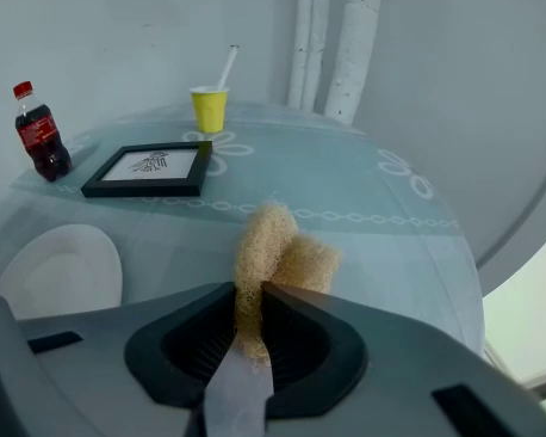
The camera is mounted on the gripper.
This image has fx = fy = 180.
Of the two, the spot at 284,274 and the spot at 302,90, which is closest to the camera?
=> The spot at 284,274
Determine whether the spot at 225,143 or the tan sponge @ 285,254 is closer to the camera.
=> The tan sponge @ 285,254
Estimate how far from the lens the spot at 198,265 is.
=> ~5.1 in
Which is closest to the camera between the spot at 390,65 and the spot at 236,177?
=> The spot at 236,177
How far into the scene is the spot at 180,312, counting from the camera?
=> ~2.7 in
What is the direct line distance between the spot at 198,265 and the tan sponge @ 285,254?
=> ~2.6 in
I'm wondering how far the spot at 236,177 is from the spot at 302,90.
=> ~18.7 in
